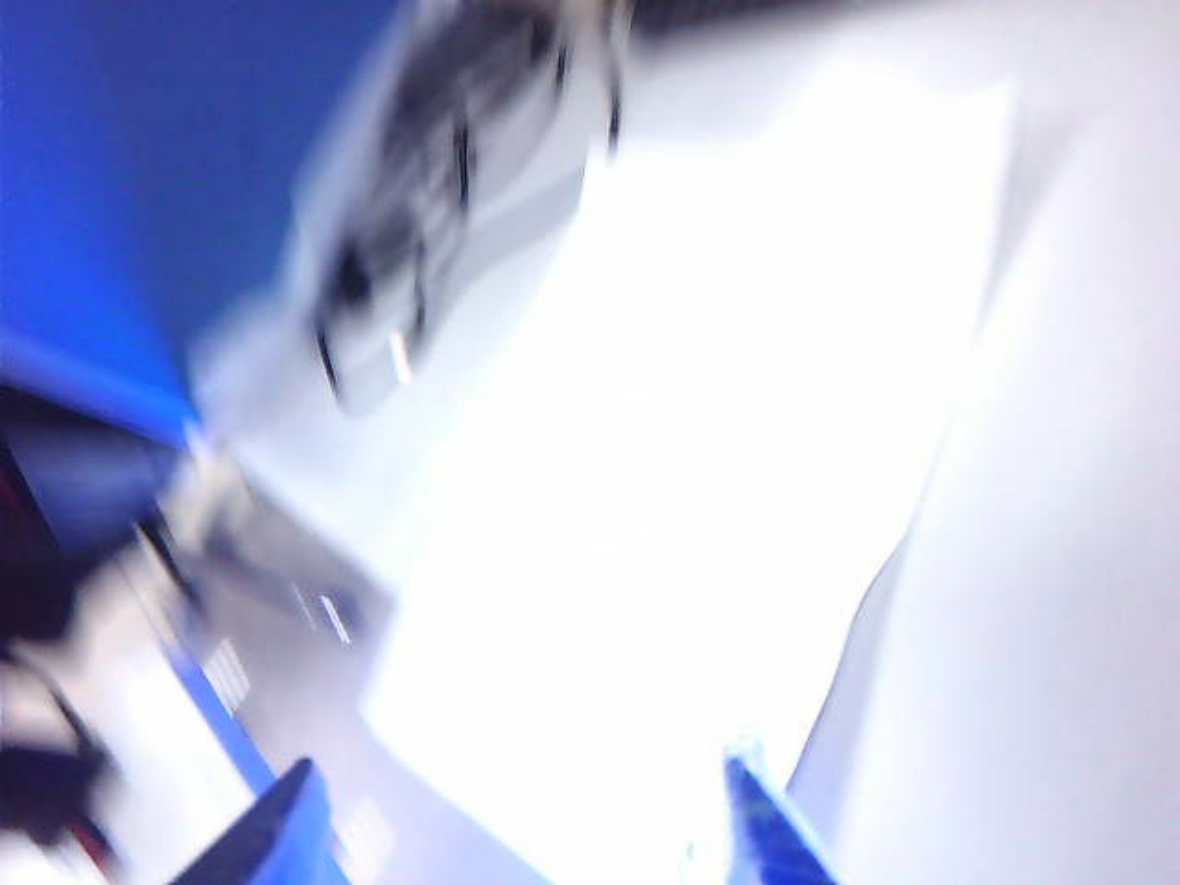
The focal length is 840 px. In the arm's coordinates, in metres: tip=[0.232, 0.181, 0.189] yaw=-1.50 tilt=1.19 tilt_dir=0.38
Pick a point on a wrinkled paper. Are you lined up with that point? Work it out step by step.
Wrinkled paper: pixel (740, 460)
Spot straight below the gripper: (970, 866)
Gap right in the image ≈ -0.052 m
Gap up in the image ≈ 0.129 m
Image right, in the arm's axes = (cos(yaw), sin(yaw)) = (cos(-1.50), sin(-1.50)) = (0.071, -0.997)
Image up, in the arm's axes = (-sin(yaw), cos(yaw)) = (0.997, 0.071)
Move = gap right × image right + gap up × image up = -0.052 × (0.071, -0.997) + 0.129 × (0.997, 0.071) = (0.125, 0.061) m
New position = tip + move = (0.232, 0.181) + (0.125, 0.061) = (0.357, 0.242) m
Length of the move = √(0.125² + 0.061²) = 0.139 m
Lined up (within 0.02 m)? 0.139 ≥ 0.02, so no
